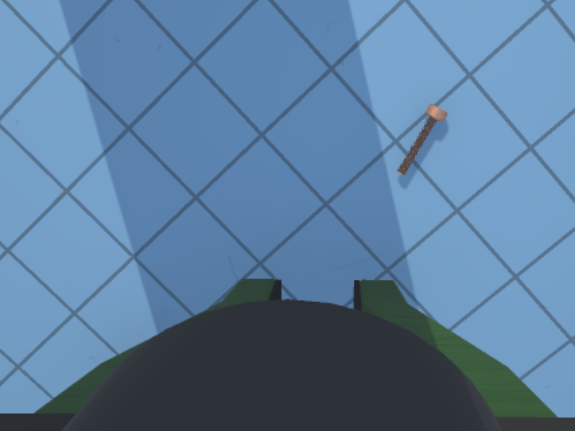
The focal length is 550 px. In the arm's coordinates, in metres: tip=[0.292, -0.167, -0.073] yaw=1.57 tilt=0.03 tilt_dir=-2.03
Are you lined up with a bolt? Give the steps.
Bolt: pixel (423, 135)
Going straight down, the gripper lands at: (320, 286)
Gap right in the picture ≈ 0.029 m
Gap up in the picture ≈ 0.046 m
Picture right, in the arm's axes = (cos(yaw), sin(yaw)) = (cos(1.57), sin(1.57)) = (0.001, 1.000)
Picture up, in the arm's axes = (-sin(yaw), cos(yaw)) = (-1.000, 0.001)
Move = gap right × picture right + gap up × picture up = 0.029 × (0.001, 1.000) + 0.046 × (-1.000, 0.001) = (-0.046, 0.029) m
Goal = tip + move = (0.292, -0.167) + (-0.046, 0.029) = (0.246, -0.138) m
Length of the move = √((-0.046)² + 0.029²) = 0.054 m
Lined up (within 0.02 m)? 0.054 ≥ 0.02, so no
